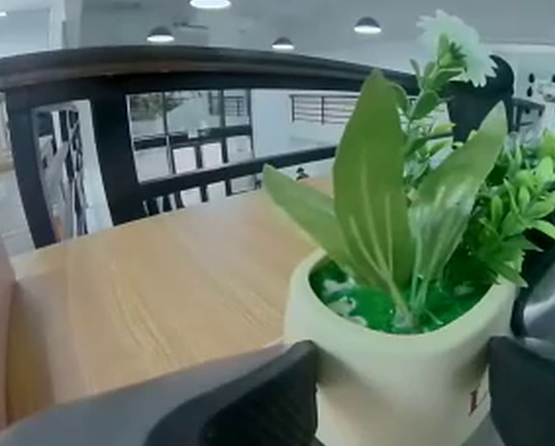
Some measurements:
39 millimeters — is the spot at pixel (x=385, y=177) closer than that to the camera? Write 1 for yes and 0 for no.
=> 0
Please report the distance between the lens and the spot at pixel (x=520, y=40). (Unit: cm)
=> Estimated at 358.1 centimeters.
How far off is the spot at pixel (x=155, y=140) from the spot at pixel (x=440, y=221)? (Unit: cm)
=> Best guess: 815.1 centimeters.
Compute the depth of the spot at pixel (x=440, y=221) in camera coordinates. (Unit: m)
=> Close to 0.088 meters.
